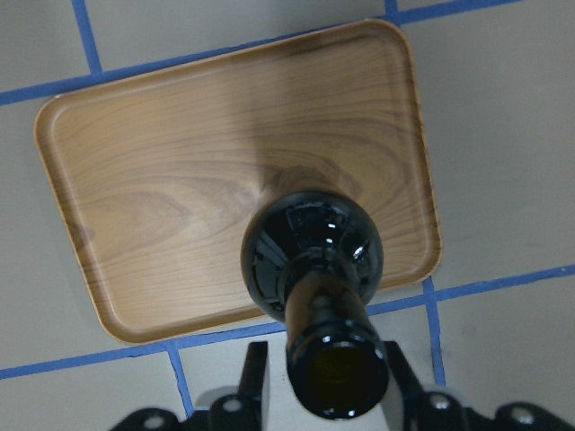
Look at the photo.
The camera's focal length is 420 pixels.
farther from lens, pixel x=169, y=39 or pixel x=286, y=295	pixel x=169, y=39
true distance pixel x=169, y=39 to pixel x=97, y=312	9.5 inches
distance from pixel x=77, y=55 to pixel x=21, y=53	1.8 inches
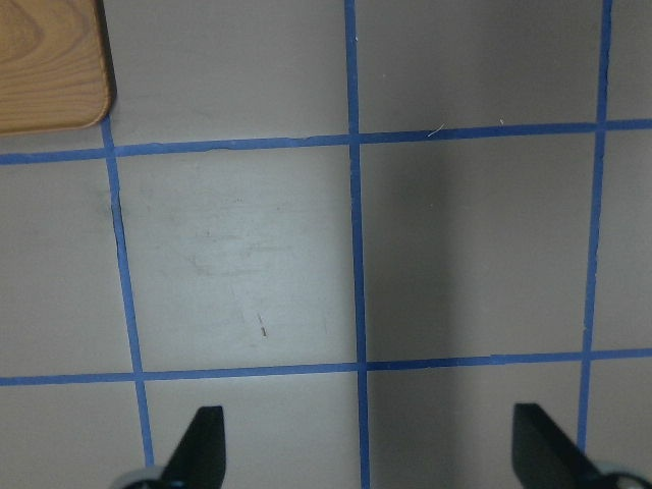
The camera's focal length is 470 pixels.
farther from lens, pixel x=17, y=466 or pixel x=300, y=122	pixel x=17, y=466
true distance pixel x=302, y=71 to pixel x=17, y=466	21.1 inches
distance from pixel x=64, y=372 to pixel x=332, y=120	15.4 inches
